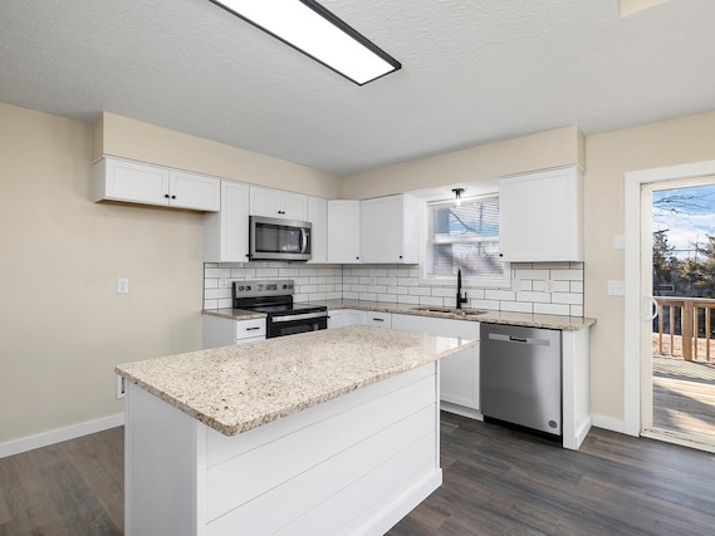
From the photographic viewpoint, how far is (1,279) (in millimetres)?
2596

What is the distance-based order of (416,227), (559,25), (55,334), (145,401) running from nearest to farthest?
(145,401), (559,25), (55,334), (416,227)

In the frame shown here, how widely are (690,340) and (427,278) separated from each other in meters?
2.22

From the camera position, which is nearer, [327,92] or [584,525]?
[584,525]

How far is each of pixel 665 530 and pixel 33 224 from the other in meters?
4.23

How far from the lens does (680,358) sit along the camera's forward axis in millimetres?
2996

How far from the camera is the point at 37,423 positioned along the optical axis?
9.02 feet

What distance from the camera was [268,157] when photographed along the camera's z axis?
383 cm

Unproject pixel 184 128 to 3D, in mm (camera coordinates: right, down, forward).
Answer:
(-1388, -1114, 3070)

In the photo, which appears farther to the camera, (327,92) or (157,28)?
(327,92)

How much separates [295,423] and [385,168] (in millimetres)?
3331

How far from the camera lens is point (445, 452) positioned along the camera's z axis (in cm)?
273

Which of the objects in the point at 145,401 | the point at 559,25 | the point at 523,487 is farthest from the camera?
the point at 523,487

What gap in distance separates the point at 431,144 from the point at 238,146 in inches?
69.1

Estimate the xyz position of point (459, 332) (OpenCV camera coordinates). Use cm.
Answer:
(86, 54, 331)

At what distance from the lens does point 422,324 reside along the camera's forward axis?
139 inches

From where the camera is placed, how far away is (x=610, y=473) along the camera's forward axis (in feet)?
8.09

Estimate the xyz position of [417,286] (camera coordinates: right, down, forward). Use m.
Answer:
(0.67, 0.21, 4.35)

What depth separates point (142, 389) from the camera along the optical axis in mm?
1495

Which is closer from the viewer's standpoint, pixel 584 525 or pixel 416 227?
pixel 584 525

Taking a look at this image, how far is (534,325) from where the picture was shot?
2.90 meters

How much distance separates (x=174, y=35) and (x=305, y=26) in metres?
0.70

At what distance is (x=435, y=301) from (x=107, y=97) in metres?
3.32
